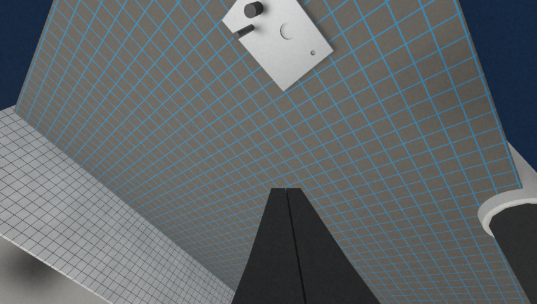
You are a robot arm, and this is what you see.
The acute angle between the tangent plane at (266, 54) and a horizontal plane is 0°.
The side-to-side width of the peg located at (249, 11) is 13 millimetres.
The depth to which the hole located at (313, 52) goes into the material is 5 millimetres.
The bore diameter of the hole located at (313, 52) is 6 millimetres.
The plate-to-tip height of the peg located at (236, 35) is 48 millimetres.
